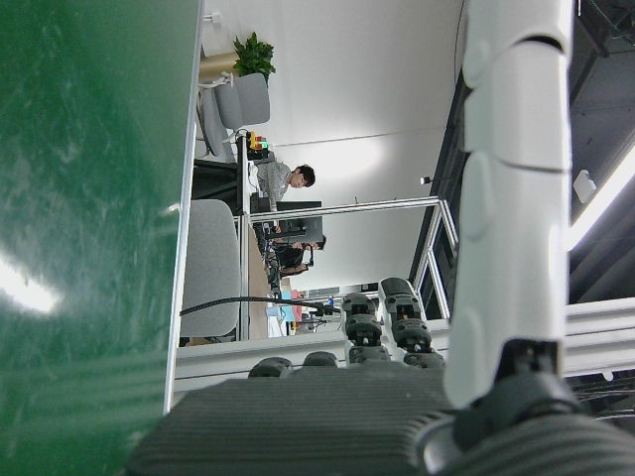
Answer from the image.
1. What's the distance from my viewpoint to the spot at pixel <349, 356> (centimetres)? Leave out the unit.
20.6
2. What's the distance from my viewpoint to the spot at pixel <228, 391> (centimetres)? Leave out the unit.
8.8
3. What's the distance from my viewpoint to the spot at pixel <344, 418> (centimetres)? Leave out the unit.
7.9
